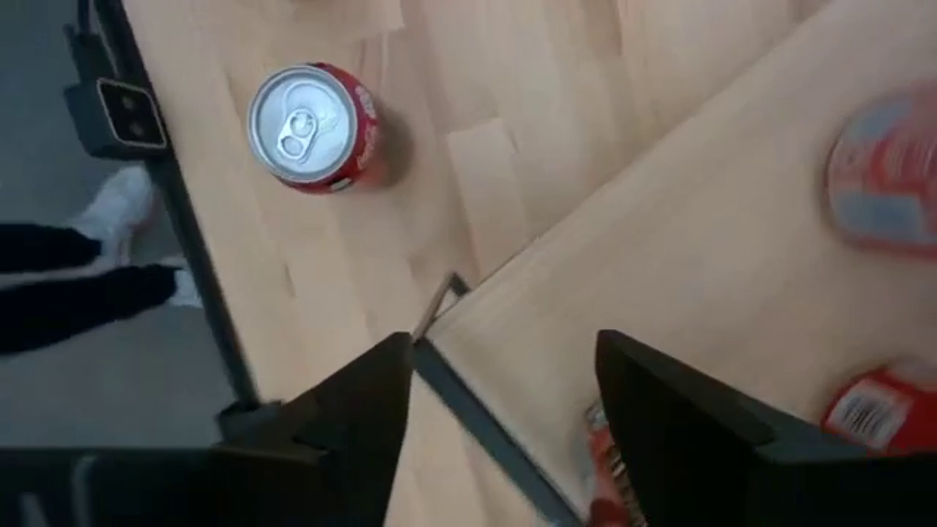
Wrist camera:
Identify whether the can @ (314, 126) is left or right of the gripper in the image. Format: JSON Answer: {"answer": "left"}
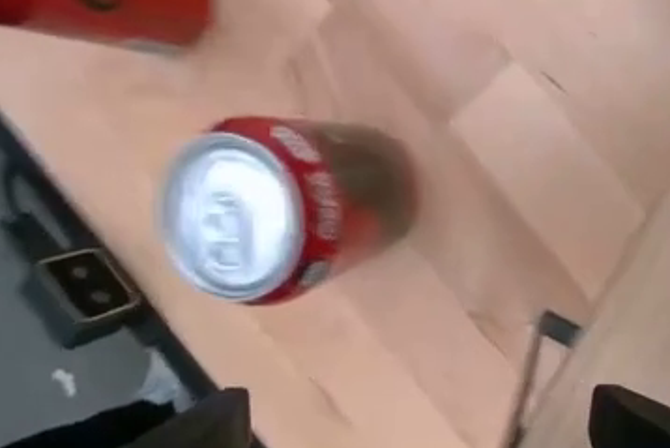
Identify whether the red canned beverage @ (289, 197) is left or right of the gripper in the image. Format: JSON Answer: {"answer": "left"}
